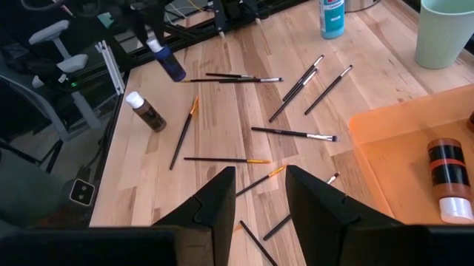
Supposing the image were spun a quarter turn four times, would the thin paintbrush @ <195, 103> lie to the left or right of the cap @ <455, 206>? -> Left
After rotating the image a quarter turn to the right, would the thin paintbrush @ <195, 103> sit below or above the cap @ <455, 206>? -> Above
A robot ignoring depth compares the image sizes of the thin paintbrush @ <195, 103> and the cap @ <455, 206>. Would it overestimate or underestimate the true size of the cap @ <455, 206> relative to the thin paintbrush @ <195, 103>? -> Overestimate
